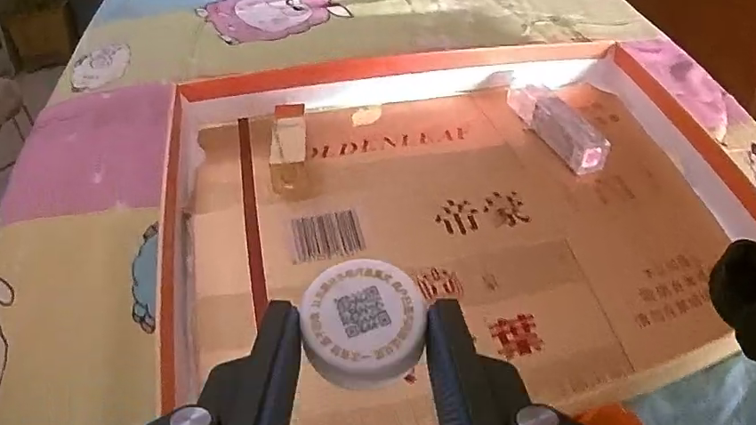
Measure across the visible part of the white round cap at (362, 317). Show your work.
True size ≈ 3.0 cm
Endpoints: (362, 259), (362, 387)
Size in pixels = 387 - 259 = 128 px
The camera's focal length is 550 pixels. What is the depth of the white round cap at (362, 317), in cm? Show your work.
Depth = focal length * true size / size in pixels = 550 * 3.0 / 128 = 12.9 cm
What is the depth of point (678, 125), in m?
0.301
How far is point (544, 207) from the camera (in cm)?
27.1
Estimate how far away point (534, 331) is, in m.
0.221
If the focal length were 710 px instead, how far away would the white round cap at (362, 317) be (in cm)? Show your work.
Depth = focal length * true size / size in pixels = 710 * 3.0 / 128 = 16.6 cm
